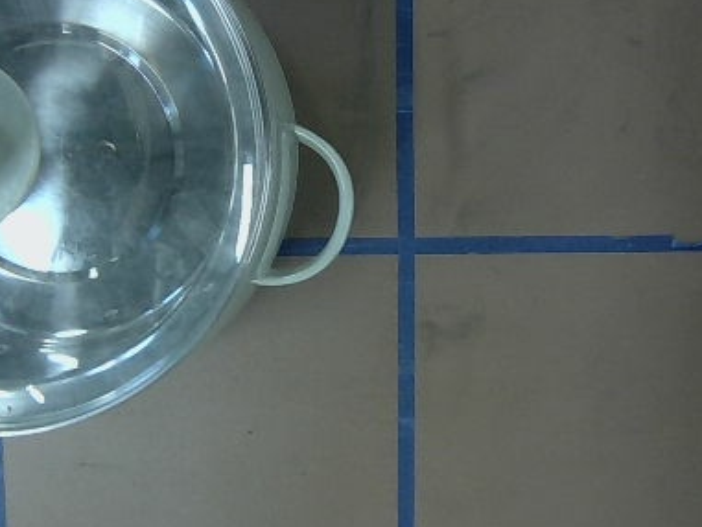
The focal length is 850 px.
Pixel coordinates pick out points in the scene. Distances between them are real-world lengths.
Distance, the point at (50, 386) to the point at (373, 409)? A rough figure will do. around 20 centimeters
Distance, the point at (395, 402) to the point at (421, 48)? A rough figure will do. around 21 centimeters
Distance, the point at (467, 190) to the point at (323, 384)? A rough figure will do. around 14 centimeters
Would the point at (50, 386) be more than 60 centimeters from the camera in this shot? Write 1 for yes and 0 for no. 0
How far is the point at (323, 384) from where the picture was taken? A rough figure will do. around 50 centimeters
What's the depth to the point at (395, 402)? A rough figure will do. around 51 centimeters
